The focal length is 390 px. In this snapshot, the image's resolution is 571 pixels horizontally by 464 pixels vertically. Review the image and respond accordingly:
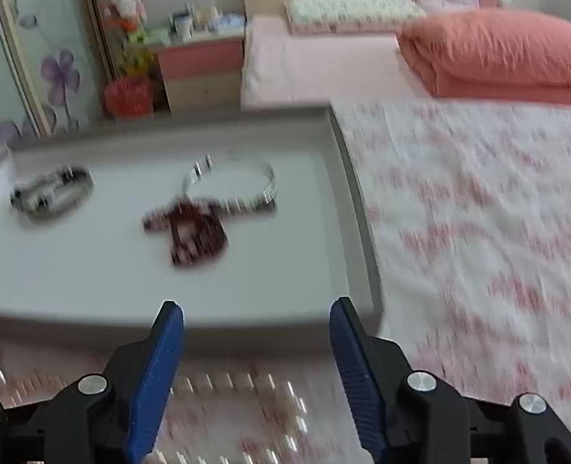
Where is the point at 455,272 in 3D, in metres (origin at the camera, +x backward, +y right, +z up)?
(-0.210, 0.099, -0.024)

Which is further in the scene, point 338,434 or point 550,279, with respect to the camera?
point 550,279

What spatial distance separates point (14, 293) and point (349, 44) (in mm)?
1540

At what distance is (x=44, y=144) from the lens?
321mm

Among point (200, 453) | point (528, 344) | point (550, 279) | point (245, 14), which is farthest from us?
point (245, 14)

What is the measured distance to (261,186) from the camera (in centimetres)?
28.1

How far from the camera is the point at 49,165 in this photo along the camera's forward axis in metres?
0.32

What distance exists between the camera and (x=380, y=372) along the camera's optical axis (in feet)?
0.27

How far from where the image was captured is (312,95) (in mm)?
1111

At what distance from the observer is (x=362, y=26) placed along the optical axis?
1535 mm

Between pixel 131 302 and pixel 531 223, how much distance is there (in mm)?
266

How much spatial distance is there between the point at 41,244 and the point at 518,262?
32.9 centimetres

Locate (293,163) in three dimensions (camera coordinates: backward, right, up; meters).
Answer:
(-0.299, 0.007, 0.053)

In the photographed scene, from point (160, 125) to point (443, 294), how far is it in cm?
26.1

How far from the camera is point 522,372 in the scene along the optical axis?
0.519 feet

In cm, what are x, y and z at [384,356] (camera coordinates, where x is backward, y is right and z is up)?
(-8.8, 2.4, -3.0)

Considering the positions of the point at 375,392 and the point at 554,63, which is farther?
the point at 554,63

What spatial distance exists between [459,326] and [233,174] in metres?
0.20

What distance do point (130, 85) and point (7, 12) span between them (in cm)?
84.5

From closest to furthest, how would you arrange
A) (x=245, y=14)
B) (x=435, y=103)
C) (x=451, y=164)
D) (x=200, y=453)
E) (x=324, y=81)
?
(x=200, y=453) → (x=451, y=164) → (x=435, y=103) → (x=324, y=81) → (x=245, y=14)

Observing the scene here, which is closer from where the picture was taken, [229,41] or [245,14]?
[229,41]

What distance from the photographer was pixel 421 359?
0.17m

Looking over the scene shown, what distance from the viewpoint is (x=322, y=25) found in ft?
5.06
